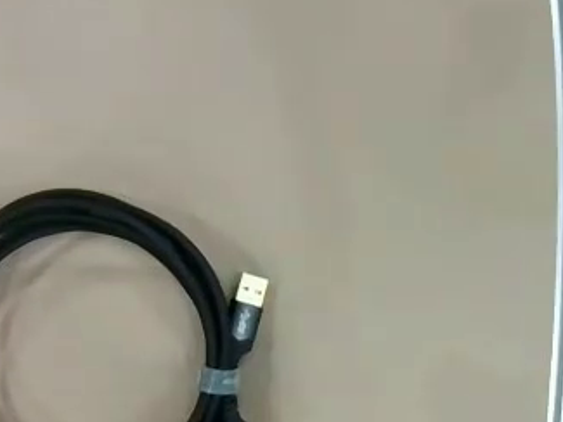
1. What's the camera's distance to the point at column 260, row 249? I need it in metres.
approximately 0.282 m
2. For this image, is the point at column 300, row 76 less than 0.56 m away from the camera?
yes
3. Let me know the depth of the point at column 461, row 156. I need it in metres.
approximately 0.290 m
